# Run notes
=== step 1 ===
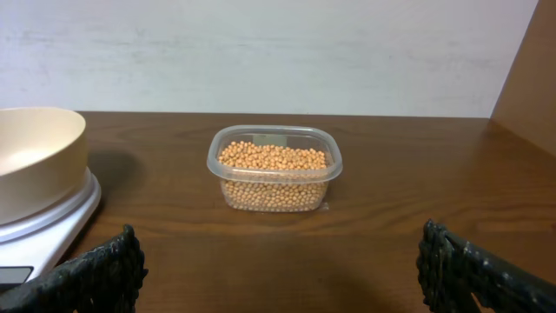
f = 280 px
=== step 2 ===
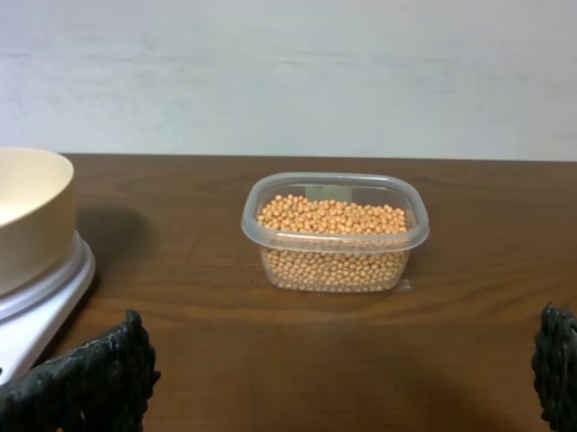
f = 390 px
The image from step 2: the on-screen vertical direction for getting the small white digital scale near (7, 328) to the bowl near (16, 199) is up
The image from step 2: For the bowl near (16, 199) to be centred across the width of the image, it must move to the right.
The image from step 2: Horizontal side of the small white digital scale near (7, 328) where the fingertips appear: right
